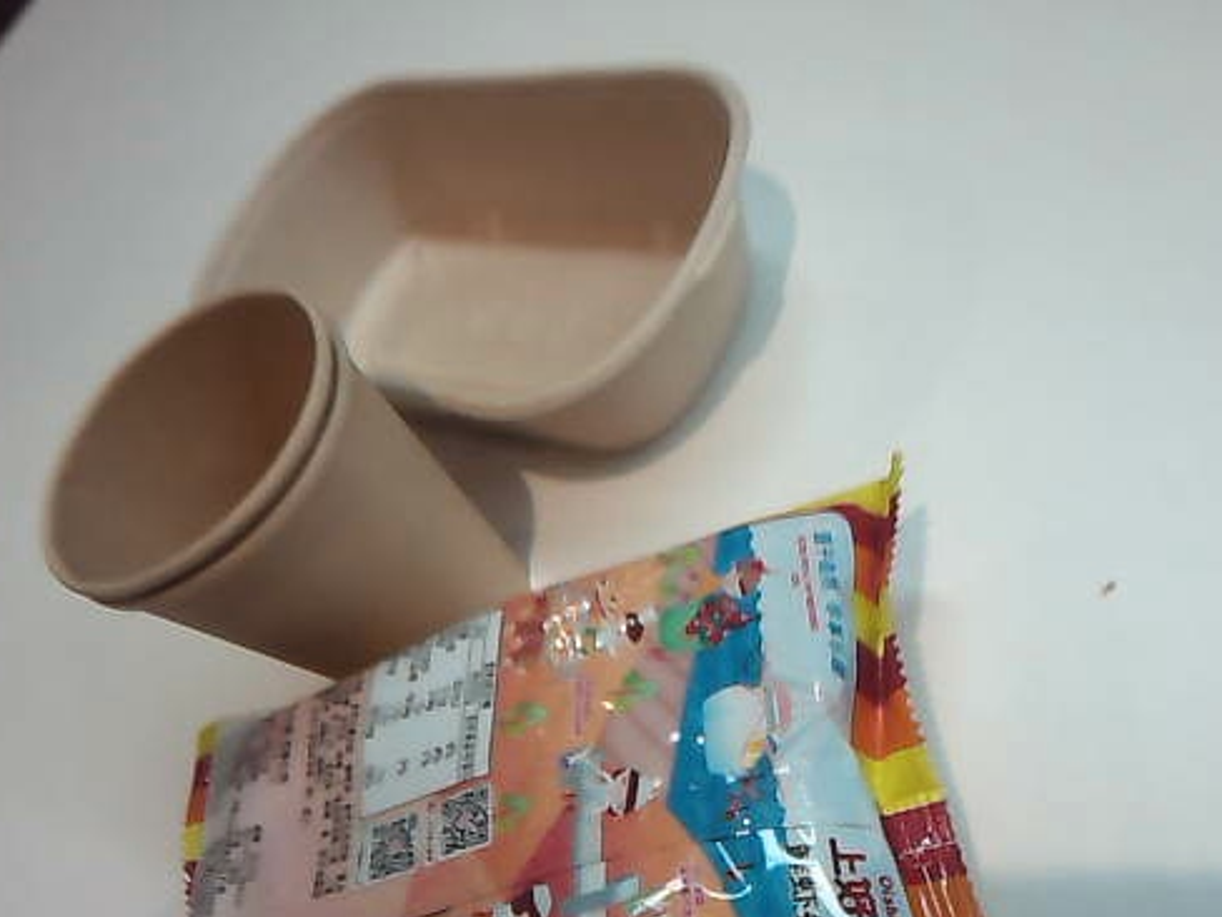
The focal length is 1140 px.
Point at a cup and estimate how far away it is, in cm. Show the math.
Location: (341, 552)
Edge pixels: (154, 612), (397, 415)
Size in the image = sqrt((397 - 154)^2 + (612 - 415)^2) = 313 px
True size ≈ 6.5 cm
Depth = focal length * true size / size in the image = 1140 * 6.5 / 313 = 23.7 cm
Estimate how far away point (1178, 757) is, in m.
0.221
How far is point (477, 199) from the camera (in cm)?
38.4
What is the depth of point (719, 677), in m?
0.211
